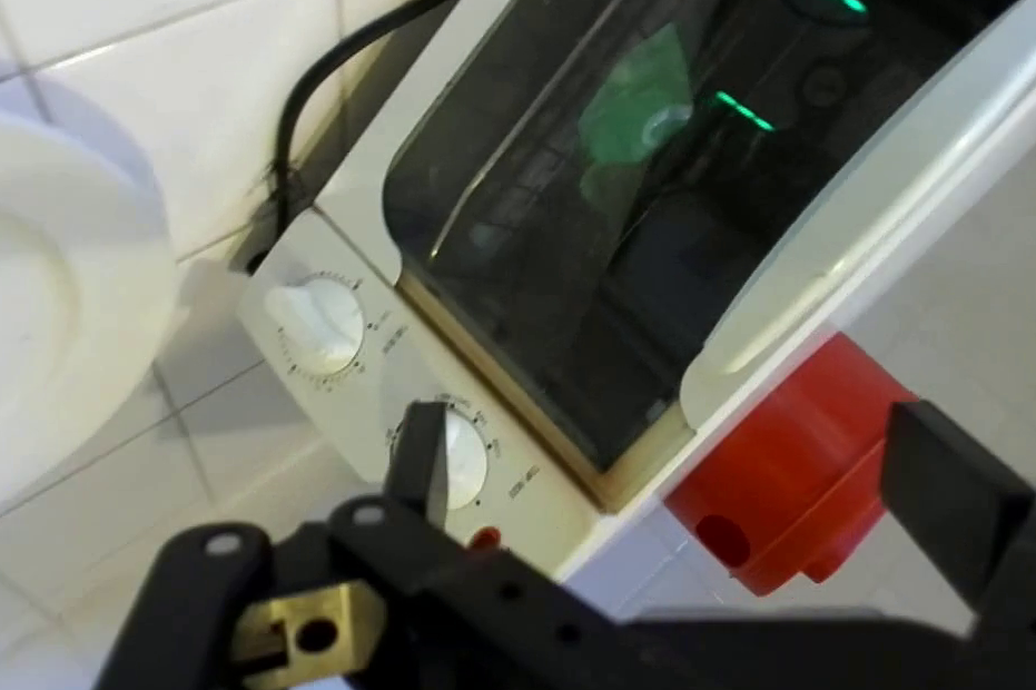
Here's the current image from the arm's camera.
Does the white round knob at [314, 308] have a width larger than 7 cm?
no
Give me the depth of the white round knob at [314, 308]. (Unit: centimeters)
32.9 cm
